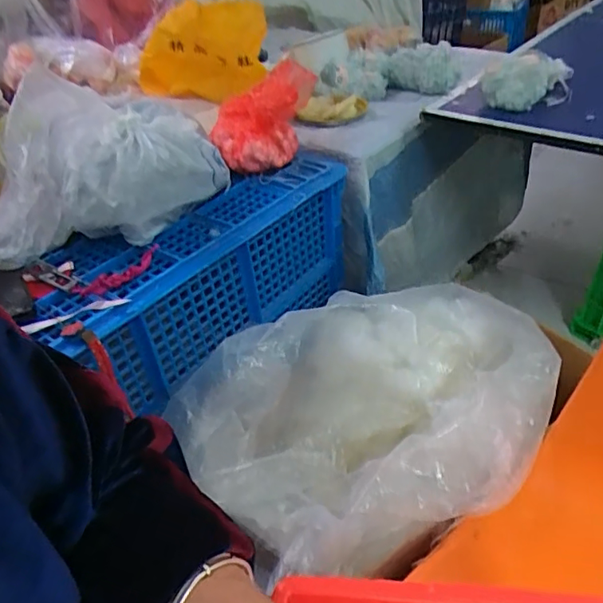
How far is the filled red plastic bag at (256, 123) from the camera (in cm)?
75.5
